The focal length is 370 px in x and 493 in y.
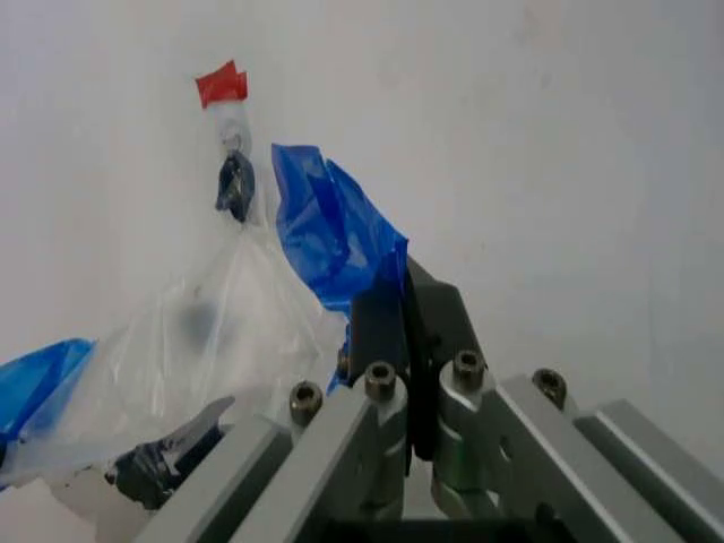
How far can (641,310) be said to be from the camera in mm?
427

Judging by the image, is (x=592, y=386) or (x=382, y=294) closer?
(x=382, y=294)

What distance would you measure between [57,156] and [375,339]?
58.8 cm

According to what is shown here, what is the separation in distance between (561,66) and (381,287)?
37.8 centimetres

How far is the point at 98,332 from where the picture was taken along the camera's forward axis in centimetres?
54.2

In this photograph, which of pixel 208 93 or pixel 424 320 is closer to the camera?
pixel 424 320

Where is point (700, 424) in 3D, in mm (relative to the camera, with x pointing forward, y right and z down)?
(443, 416, 138)

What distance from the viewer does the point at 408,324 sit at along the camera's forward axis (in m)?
0.118

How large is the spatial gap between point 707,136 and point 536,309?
216mm

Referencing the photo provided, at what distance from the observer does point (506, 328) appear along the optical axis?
1.496 ft

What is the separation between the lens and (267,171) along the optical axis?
1.477ft

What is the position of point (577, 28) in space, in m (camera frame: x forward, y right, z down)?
(0.385, 0.231, -0.193)

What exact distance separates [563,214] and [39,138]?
683 mm

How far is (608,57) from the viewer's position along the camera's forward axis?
1.265 feet

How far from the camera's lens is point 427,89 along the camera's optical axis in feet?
1.370

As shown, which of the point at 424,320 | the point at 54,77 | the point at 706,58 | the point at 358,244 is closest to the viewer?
the point at 424,320

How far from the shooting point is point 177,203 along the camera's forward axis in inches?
19.15

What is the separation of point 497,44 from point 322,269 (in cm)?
35.7

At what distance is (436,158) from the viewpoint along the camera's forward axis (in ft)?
1.412

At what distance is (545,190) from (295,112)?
0.300m

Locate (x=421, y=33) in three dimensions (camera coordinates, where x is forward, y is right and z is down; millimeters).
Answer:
(408, 70, -200)

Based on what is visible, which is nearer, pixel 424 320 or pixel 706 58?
pixel 424 320

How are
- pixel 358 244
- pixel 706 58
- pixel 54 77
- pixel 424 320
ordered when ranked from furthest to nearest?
pixel 54 77 → pixel 706 58 → pixel 358 244 → pixel 424 320
